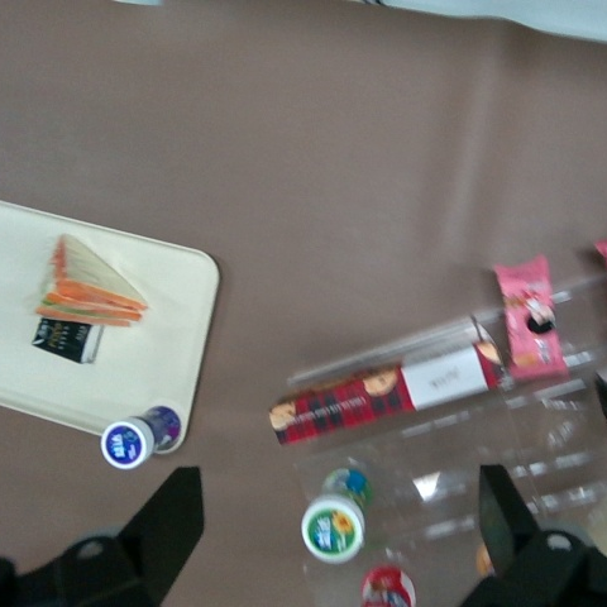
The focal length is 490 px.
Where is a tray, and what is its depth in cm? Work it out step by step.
Pixel: (147, 363)
Opposite edges: (50, 418), (98, 227)
Apparent size = sqrt((98 - 50)^2 + (418 - 227)^2) = 197 px
Actual size: about 26.7 cm
Distance from the camera = focal length * actual size / apparent size = 490 * 26.7 / 197 = 66.4 cm
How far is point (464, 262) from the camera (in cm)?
57.9
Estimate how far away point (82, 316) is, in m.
0.586
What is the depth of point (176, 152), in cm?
61.7
